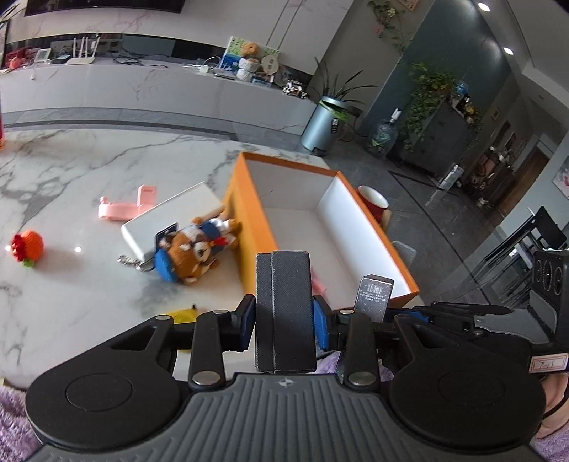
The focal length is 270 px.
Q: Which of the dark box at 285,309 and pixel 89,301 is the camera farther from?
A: pixel 89,301
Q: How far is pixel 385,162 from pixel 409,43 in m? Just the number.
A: 1.28
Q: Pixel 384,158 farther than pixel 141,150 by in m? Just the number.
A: 2.05
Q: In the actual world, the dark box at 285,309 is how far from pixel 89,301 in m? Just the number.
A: 0.29
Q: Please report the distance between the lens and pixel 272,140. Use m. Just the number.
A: 1.80
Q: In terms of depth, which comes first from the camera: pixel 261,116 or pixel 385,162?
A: pixel 261,116
